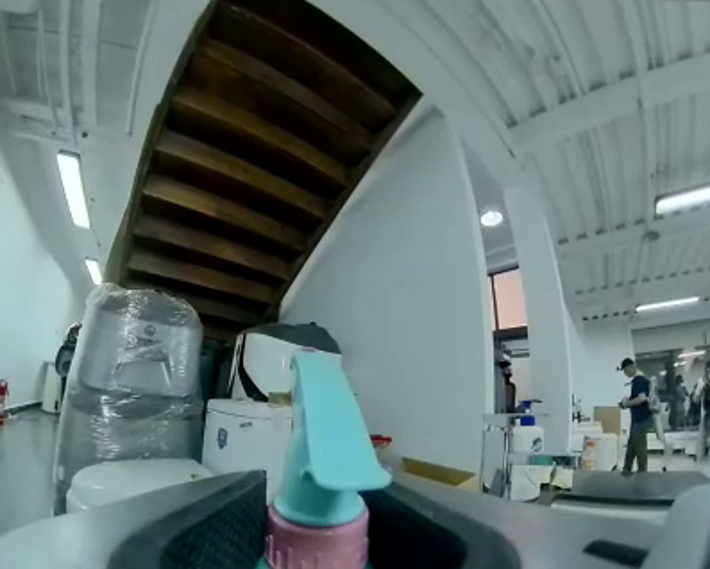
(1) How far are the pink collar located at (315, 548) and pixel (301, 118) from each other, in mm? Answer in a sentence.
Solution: Going straight from the pink collar located at (315, 548) to pixel (301, 118) covers 1839 mm.
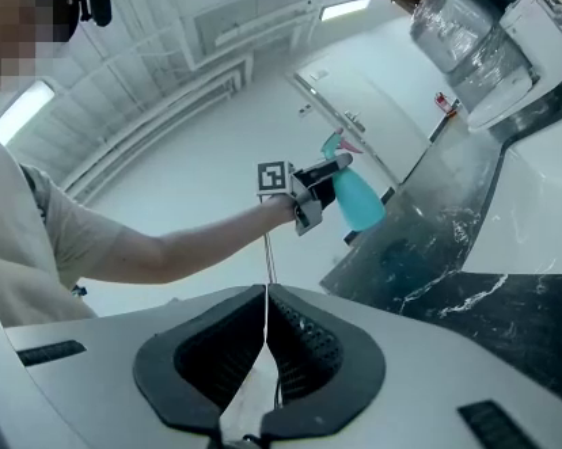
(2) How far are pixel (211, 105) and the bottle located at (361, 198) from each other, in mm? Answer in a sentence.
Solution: Going straight from pixel (211, 105) to the bottle located at (361, 198) covers 2404 mm.
